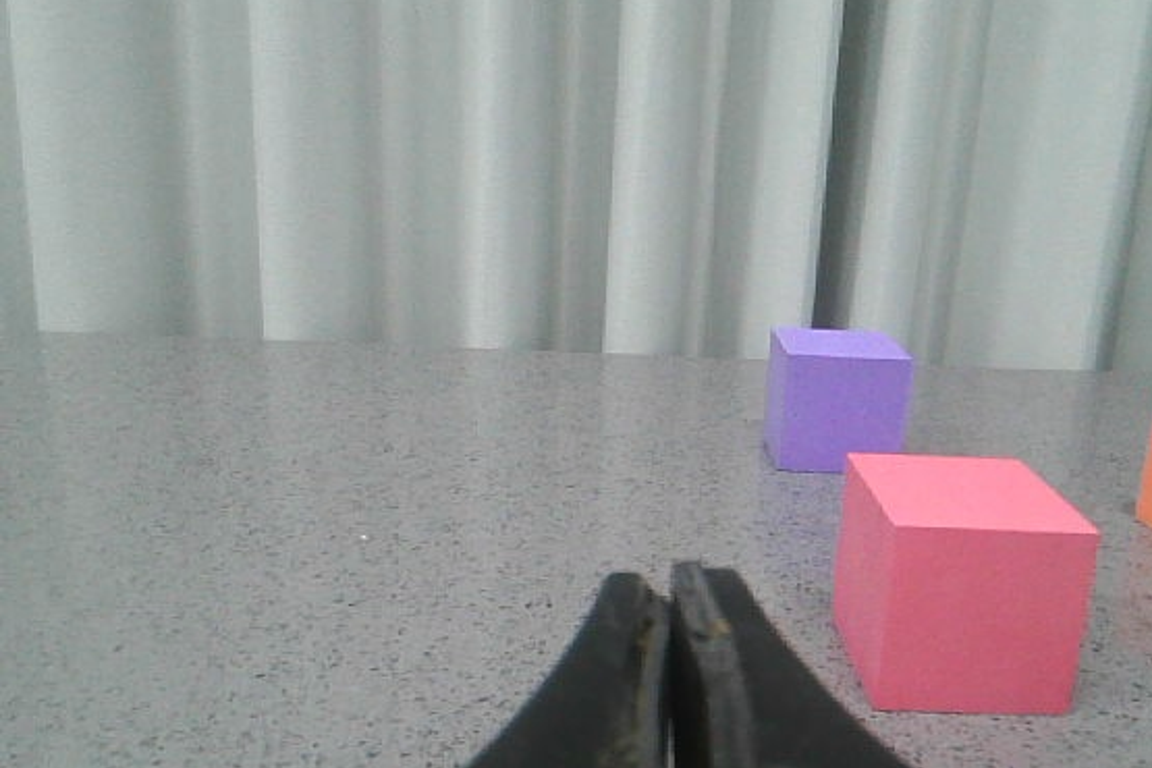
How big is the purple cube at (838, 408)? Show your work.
Physical size ≈ 7.4 cm
Opposite edges: (835, 472), (842, 331)
Size in the image = √((842 - 835)² + (472 - 331)²) = 141 px
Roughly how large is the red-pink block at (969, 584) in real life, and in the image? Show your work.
Physical size ≈ 8.3 cm
Opposite edges: (835, 579), (1090, 590)
Size in the image = √((1090 - 835)² + (590 - 579)²) = 255 px
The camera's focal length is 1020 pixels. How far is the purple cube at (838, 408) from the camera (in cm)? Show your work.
Depth = focal length × physical size / size in the image = 1020 × 7.4 / 141 = 53.5 cm
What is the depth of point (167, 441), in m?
0.499
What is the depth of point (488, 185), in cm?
68.3
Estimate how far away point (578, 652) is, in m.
0.100
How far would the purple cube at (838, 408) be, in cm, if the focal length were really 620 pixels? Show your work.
Depth = focal length × physical size / size in the image = 620 × 7.4 / 141 = 32.5 cm
